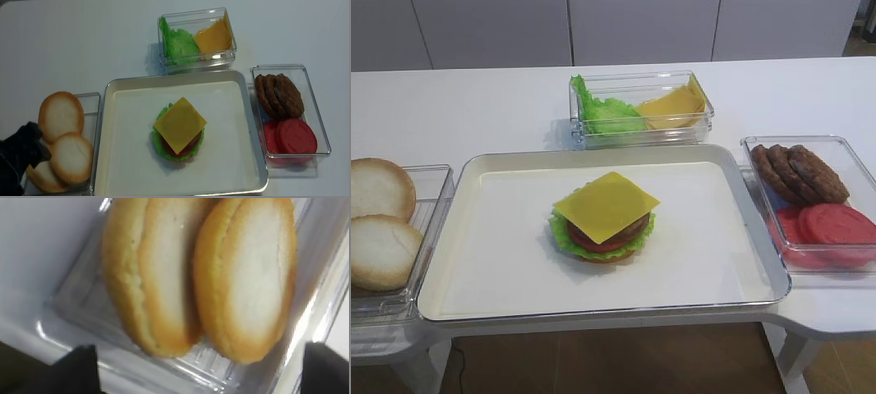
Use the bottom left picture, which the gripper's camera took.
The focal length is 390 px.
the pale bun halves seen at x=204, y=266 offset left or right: right by 0.3 cm
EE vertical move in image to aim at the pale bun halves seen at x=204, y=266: up
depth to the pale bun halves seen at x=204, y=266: 17.8 cm
